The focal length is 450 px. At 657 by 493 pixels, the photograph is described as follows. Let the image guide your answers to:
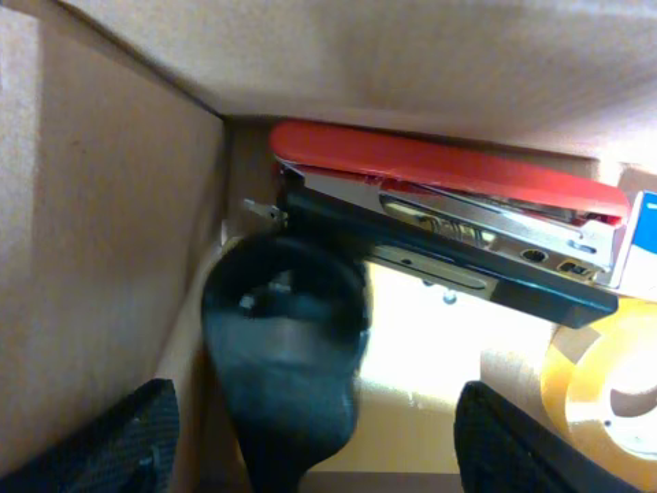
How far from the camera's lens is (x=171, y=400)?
9.2cm

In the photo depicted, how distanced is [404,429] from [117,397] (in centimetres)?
10.0

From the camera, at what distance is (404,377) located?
150 mm

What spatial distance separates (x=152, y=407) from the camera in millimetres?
82

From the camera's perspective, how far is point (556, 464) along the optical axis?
0.06 metres

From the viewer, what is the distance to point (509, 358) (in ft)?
0.48

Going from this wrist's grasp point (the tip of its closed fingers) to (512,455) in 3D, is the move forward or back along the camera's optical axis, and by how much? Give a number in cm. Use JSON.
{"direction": "back", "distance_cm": 2.5}

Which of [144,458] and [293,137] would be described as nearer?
[144,458]

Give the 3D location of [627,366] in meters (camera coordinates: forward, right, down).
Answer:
(0.135, 0.089, 0.036)

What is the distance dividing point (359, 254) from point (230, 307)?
0.131ft

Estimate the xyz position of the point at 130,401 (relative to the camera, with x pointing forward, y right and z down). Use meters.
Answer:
(0.079, -0.036, 0.028)

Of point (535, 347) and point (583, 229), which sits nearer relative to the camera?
point (583, 229)

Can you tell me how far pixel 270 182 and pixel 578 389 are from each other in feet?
0.38

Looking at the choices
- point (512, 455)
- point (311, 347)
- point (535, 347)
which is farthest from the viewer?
point (535, 347)

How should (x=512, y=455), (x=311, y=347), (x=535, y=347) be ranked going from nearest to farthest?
(x=512, y=455)
(x=311, y=347)
(x=535, y=347)

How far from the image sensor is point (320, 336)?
0.11 meters

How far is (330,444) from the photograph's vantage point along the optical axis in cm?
11.7

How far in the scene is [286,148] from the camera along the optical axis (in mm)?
121

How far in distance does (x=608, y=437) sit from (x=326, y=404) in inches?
3.61

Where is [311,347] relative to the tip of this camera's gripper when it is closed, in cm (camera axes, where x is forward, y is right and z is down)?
(1.7, 0.0, -0.9)

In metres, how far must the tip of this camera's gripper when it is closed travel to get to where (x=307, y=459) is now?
0.03

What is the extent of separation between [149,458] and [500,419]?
0.06 metres

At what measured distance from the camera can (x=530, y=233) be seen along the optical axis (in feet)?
0.39

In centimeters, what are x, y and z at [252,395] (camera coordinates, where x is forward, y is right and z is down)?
(11.5, -2.0, 3.9)

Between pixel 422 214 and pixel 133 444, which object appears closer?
pixel 133 444

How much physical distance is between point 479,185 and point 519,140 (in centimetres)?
2.1

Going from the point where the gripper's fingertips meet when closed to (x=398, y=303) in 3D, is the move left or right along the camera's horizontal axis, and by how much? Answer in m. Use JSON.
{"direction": "right", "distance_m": 0.027}
